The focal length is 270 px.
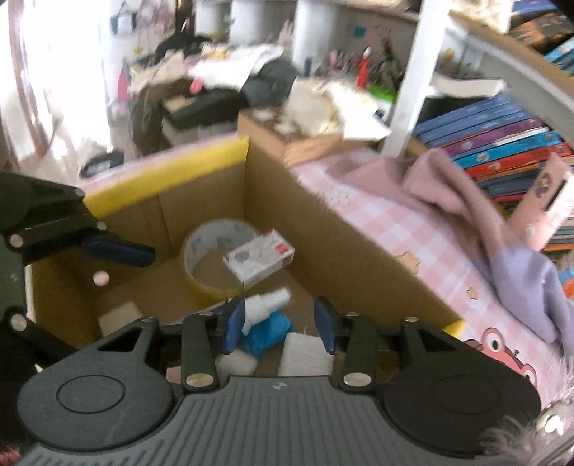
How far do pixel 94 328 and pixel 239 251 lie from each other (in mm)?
161

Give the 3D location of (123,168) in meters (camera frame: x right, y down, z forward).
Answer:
(-0.259, -0.117, 0.382)

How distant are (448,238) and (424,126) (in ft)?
0.832

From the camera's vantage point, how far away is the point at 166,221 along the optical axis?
238mm

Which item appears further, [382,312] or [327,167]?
[327,167]

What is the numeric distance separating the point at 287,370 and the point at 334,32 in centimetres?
87.9

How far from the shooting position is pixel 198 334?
0.078 meters

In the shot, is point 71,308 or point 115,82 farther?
point 115,82

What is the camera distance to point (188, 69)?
23.69 inches

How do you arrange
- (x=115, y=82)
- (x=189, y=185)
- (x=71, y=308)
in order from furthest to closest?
(x=115, y=82)
(x=189, y=185)
(x=71, y=308)

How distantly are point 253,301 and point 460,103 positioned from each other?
51.5cm

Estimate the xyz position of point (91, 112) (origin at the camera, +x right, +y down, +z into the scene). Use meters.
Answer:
(-1.718, -1.156, 1.804)

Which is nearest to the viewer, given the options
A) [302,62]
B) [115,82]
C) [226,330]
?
[226,330]

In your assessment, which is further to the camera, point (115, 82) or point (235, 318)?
point (115, 82)

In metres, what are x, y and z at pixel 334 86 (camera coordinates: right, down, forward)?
(0.082, -0.224, 0.341)

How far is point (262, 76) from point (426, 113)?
37.5cm

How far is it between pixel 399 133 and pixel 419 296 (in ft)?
1.278

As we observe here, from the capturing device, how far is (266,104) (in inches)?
22.23

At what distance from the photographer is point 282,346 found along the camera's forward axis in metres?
0.224

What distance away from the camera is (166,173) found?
20.4 centimetres

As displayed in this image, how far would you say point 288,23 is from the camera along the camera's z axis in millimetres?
662

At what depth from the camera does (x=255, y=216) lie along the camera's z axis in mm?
283

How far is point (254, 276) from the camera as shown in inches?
8.25
